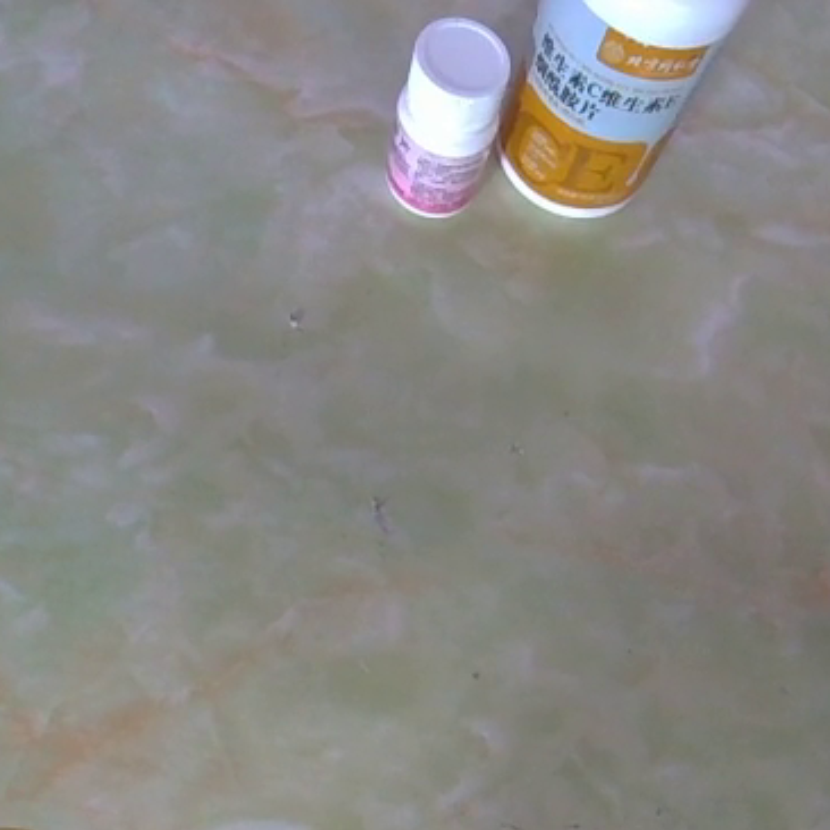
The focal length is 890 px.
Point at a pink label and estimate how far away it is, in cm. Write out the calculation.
Pixel: (429, 182)
Endpoints: (389, 163), (477, 186)
Size in the image = sqrt((477 - 389)^2 + (186 - 163)^2) = 91 px
Physical size: about 2.7 cm
Depth = focal length * physical size / size in the image = 890 * 2.7 / 91 = 26.4 cm
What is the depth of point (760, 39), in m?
0.324
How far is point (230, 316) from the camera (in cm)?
25.2
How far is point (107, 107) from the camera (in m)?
0.261
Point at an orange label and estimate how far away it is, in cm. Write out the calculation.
Pixel: (647, 62)
Endpoints: (598, 48), (699, 66)
Size in the image = sqrt((699 - 598)^2 + (66 - 48)^2) = 103 px
Physical size: about 2.7 cm
Depth = focal length * physical size / size in the image = 890 * 2.7 / 103 = 23.3 cm
